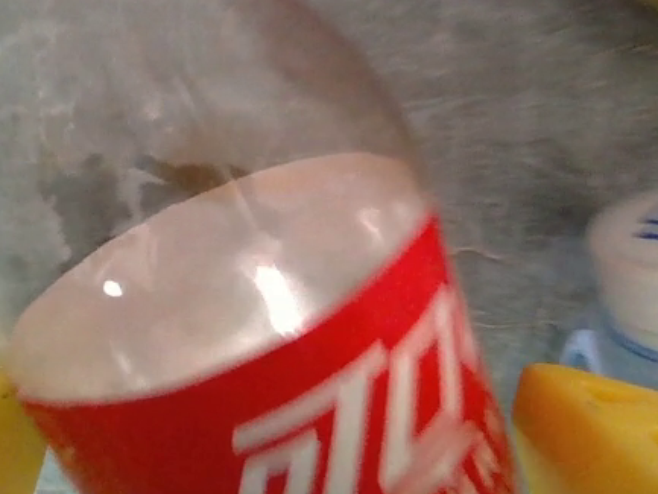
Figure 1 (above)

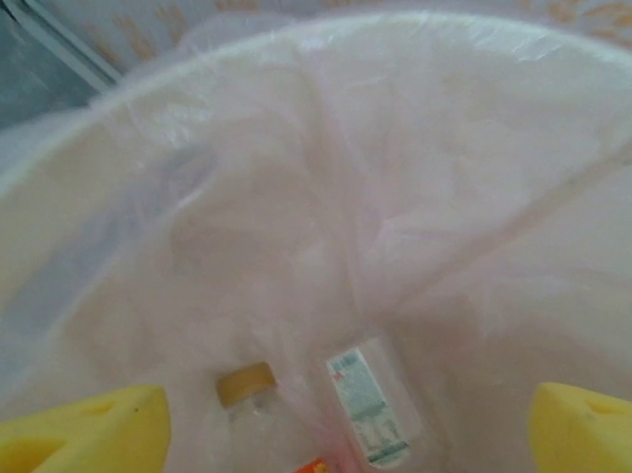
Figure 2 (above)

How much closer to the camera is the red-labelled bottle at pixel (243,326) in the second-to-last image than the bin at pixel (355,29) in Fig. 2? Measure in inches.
2.1 inches.

